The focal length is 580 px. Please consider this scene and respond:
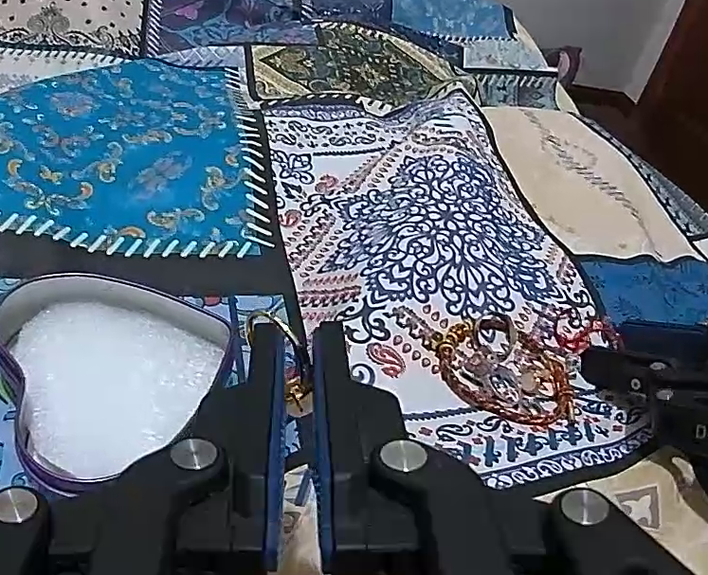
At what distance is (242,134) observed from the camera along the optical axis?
14.86 inches

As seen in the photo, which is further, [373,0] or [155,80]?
[373,0]

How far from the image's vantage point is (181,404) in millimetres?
216

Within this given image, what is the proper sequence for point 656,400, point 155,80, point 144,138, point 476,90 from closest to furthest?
point 656,400 → point 144,138 → point 155,80 → point 476,90

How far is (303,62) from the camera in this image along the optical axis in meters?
0.518

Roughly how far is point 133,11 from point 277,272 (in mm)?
429

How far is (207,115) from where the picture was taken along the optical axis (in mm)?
391

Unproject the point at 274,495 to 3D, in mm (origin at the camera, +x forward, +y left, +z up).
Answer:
(80, 11, -30)

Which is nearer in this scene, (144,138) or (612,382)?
(612,382)

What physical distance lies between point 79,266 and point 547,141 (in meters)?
0.390

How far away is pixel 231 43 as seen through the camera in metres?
0.522

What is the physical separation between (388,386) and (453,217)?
0.114 metres

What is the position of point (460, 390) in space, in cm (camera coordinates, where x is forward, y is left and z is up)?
(24.0, -4.4, -4.4)

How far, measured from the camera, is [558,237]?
34.2 cm

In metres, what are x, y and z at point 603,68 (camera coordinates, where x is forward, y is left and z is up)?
(2.095, -1.034, 0.845)

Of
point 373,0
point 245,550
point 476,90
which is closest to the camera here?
point 245,550

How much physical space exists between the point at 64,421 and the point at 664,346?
27.0 centimetres

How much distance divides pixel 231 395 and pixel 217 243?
0.754 ft

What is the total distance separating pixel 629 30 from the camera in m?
1.974

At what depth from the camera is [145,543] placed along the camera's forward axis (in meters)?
0.065

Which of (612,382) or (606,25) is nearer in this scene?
(612,382)

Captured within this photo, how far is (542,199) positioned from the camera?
1.263 ft

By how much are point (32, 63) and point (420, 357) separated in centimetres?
49.2
